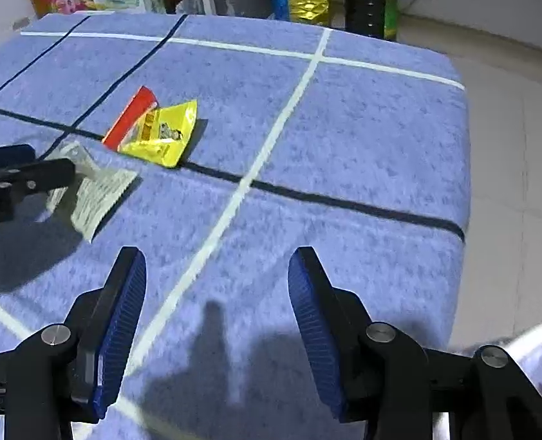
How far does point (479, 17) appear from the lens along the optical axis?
37.76 inches

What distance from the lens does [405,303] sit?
0.642 ft

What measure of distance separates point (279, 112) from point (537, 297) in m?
0.638

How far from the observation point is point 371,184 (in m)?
0.244

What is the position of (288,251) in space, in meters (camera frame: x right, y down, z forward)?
(0.010, 0.017, 0.220)

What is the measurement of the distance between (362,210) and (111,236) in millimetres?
154

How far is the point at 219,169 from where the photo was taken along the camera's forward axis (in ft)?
0.859

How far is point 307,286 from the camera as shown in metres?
0.104

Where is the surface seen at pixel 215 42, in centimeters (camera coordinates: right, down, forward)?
(-5.3, -17.7, 36.7)

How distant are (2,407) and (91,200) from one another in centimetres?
19.9

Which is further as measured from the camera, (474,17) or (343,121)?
(474,17)

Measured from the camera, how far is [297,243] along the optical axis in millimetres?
223

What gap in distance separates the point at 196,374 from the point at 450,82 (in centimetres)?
29.8

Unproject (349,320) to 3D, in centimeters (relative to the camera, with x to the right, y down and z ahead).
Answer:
(1.9, 2.4, 9.0)

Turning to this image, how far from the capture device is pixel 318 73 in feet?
1.062

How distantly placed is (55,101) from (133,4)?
0.832 meters

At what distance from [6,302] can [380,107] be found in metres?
0.298

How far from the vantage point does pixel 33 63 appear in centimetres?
38.6

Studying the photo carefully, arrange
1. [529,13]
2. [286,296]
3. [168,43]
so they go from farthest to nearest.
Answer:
1. [529,13]
2. [168,43]
3. [286,296]

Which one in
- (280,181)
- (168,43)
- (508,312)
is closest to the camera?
(280,181)

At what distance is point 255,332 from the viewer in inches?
7.60

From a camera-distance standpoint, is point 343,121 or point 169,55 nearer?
point 343,121

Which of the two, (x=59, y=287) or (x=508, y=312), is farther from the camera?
(x=508, y=312)
